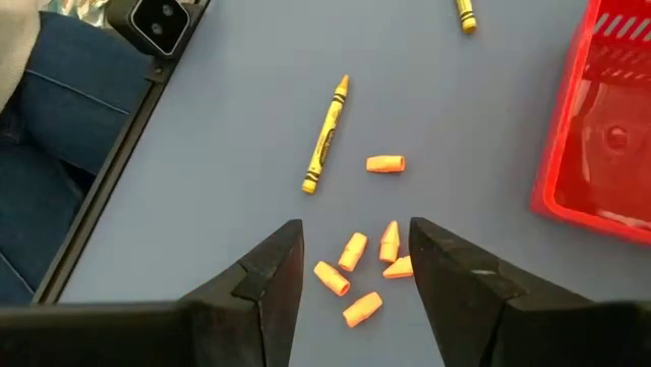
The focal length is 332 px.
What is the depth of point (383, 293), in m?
0.20
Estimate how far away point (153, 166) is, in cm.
26.2
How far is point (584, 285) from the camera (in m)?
0.18
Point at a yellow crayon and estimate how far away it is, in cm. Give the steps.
Pixel: (326, 135)
Opposite edges: (306, 193), (347, 76)
Size in the image = √((347 - 306)² + (193 - 76)²) = 124 px
True size ≈ 9.1 cm
Distance from the camera = focal length · true size / size in the image = 332 · 9.1 / 124 = 24.4 cm
